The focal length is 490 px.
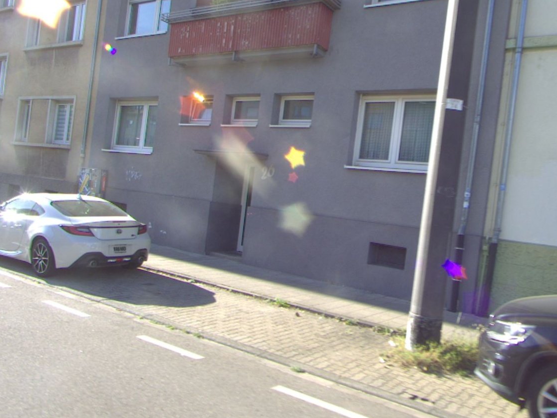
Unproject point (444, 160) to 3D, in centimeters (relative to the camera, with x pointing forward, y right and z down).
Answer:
(554, 193, -54)

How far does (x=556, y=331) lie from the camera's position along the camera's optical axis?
356 centimetres

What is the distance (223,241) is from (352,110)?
15.7 feet

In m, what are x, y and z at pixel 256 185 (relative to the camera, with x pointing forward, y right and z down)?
(11.34, -0.47, -0.52)

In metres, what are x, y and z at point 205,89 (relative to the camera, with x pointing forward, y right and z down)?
(12.65, -1.74, -2.83)

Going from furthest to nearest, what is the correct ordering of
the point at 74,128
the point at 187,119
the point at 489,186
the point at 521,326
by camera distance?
1. the point at 74,128
2. the point at 187,119
3. the point at 489,186
4. the point at 521,326

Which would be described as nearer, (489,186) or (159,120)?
(489,186)

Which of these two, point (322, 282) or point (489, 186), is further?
point (322, 282)

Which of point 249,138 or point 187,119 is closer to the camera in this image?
point 249,138

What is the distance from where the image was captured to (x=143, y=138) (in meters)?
14.6

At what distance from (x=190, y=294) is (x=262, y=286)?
1.42 metres

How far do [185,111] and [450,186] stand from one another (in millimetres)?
9111

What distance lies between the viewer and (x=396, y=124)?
9.45 m

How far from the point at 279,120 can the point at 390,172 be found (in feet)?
10.9

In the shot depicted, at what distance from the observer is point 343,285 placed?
9.59 metres

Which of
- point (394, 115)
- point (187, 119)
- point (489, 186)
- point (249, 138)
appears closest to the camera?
point (489, 186)

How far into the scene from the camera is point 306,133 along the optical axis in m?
10.5

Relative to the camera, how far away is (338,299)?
846cm

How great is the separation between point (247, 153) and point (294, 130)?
115 centimetres

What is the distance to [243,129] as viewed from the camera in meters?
11.7

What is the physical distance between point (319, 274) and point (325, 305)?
222cm

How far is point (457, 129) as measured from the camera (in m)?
5.50

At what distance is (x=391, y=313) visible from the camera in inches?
301
